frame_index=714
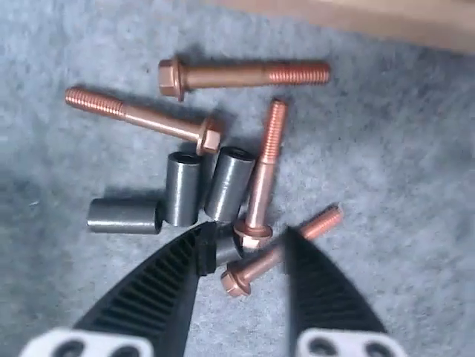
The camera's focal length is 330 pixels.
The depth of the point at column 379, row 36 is six inches.
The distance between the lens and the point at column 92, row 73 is six inches.
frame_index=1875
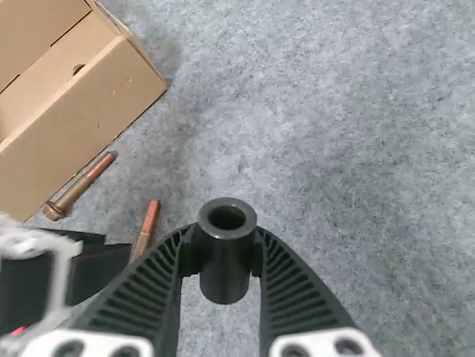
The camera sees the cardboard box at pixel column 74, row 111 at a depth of eleven inches.
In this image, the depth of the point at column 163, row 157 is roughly eleven inches.
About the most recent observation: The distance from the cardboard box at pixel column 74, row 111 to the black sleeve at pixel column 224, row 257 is nine inches.
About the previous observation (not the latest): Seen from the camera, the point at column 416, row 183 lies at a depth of seven inches.
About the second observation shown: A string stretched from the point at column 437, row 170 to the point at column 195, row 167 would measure seven inches.
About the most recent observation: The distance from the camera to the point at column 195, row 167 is eleven inches.
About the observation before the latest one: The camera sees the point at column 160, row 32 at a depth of six inches.
